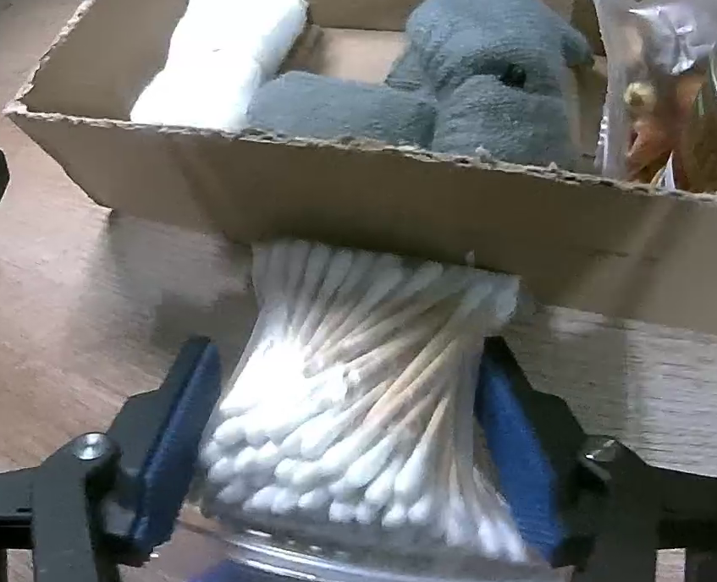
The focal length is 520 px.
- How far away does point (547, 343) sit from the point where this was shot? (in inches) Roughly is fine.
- Depth: 6 inches.
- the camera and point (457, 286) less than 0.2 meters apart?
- yes
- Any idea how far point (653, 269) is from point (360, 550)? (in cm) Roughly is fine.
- Around 9 centimeters.
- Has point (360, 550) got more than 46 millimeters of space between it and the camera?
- yes
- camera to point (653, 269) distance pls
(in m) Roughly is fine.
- About 0.10 meters from the camera.
